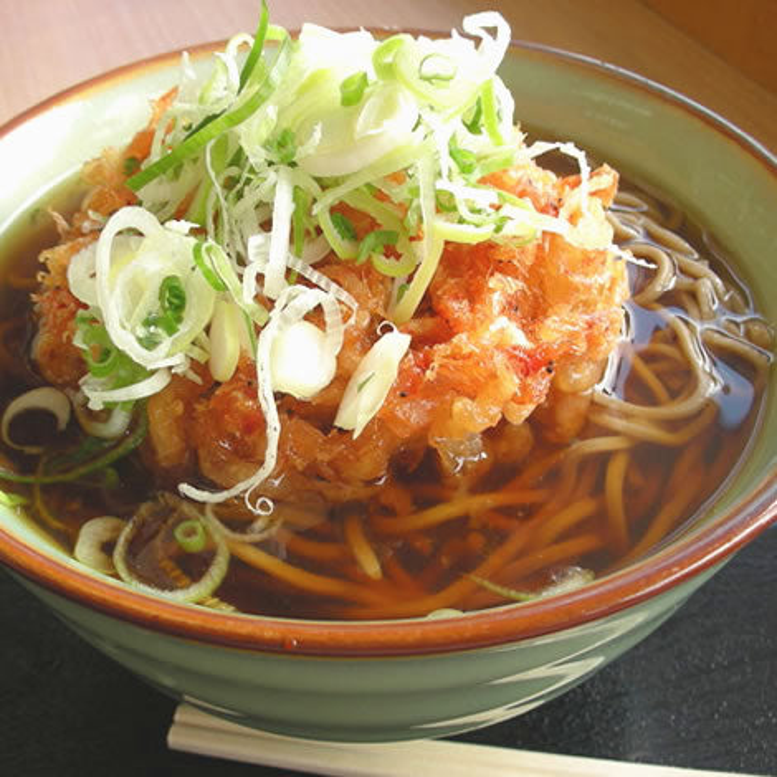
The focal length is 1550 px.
**Report the longest visible dimension of the sliced green onion seen at (215, 124). Answer in cm. Just the number.**
4.5

**Tell me the width of the scallion white part seen at (189, 591) in the real world. Answer in cm. Just the number.**
2.5

**Judging from the image, how far is the sliced green onion seen at (215, 124) from the scallion white part seen at (189, 591) in cm? Just the number.**
10.1

